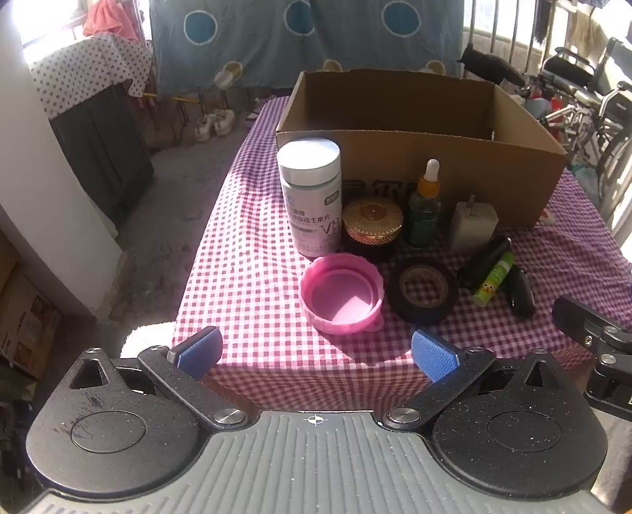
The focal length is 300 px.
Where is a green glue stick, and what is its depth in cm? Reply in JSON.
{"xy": [494, 283], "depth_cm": 23.2}
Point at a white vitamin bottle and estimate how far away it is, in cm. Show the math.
Location: (310, 198)
Edges: (284, 202), (341, 194)
Span in the image = √((341 − 284)² + (202 − 194)²) = 58 px
Real span ≈ 4.7 cm
Depth = focal length × real span / span in the image = 300 × 4.7 / 58 = 24.3 cm
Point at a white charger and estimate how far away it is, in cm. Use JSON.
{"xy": [472, 229], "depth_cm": 25.2}
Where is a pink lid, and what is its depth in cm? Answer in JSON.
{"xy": [342, 299], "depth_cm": 25.2}
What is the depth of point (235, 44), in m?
1.21
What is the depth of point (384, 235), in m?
0.25
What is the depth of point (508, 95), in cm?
29.9
